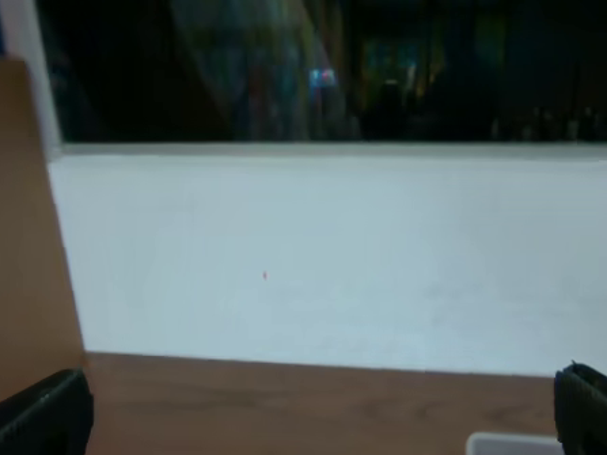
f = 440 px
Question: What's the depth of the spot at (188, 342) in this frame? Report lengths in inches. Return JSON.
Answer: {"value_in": 31.8}

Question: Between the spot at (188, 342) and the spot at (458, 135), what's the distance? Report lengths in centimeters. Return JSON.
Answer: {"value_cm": 58.2}

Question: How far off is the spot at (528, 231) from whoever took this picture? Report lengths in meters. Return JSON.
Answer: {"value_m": 0.637}

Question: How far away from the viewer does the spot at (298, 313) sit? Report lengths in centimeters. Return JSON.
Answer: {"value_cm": 74.9}

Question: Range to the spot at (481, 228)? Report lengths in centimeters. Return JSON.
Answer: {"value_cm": 64.9}

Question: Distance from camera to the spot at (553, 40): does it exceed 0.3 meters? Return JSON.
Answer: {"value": true}

